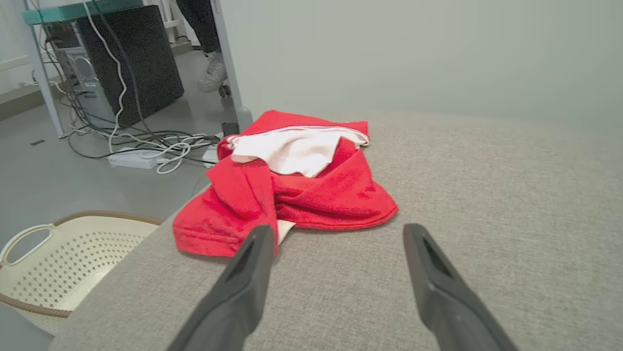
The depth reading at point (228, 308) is 7.2 centimetres.
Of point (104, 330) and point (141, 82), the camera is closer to point (104, 330).
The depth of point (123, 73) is 133.4 centimetres.
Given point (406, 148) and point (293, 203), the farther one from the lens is point (406, 148).
